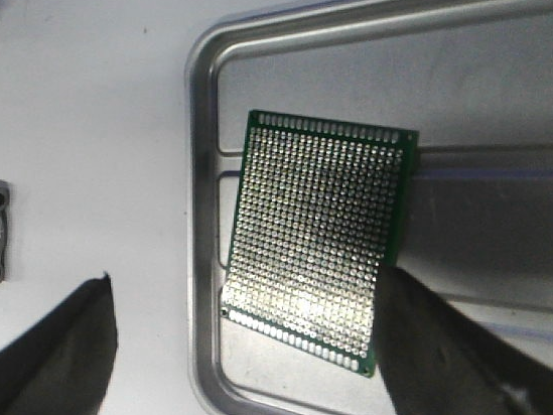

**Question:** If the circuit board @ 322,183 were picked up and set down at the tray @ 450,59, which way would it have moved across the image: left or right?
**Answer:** right

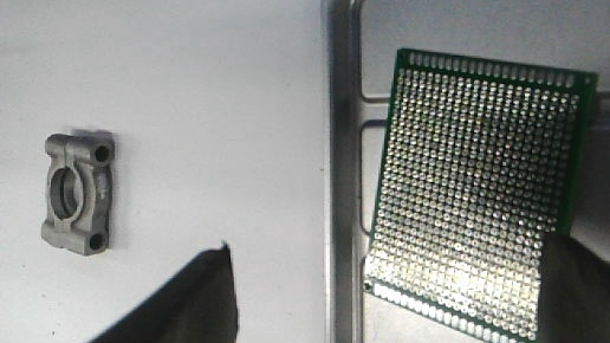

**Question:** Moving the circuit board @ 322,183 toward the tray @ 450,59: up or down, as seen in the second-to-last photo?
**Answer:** up

